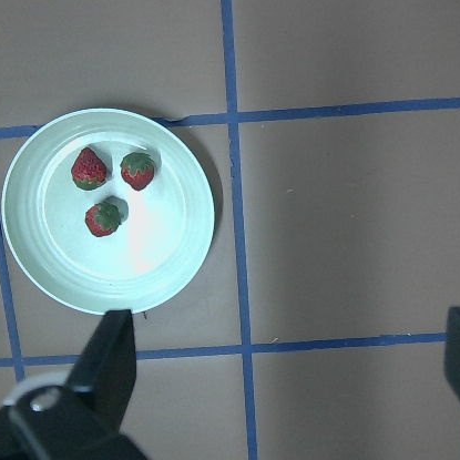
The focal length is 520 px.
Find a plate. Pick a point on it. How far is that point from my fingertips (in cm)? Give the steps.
Where the fingertips would meet: pixel (289, 317), depth: about 15.9 cm
Plate: pixel (135, 268), depth: about 51.2 cm
Ahead = object depth - fingertip depth = 51.2 - 15.9 = 35.3 cm
Right of the fingertips: about -12.6 cm
Down from the fingertips: about 3.7 cm
Total distance = sqrt(ahead^2 + right^2 + down^2) = sqrt(35.3^2 + (-12.6)^2 + 3.7^2) = 37.7 cm
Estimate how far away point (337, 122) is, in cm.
48.7
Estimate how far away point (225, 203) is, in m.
0.503
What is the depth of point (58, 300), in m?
0.491
